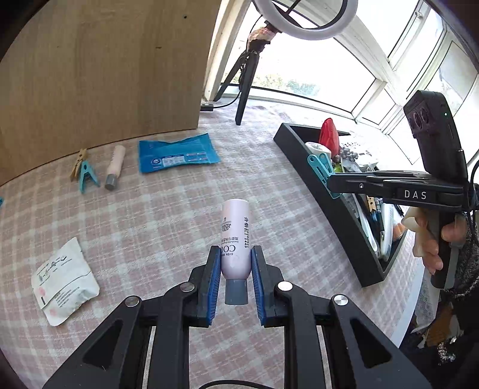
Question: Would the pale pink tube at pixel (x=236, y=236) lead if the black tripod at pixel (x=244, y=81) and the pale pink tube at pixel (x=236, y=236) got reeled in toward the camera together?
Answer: Yes

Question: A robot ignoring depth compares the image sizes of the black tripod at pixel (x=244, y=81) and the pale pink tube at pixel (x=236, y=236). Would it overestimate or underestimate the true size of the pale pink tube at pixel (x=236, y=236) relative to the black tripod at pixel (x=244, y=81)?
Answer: Overestimate

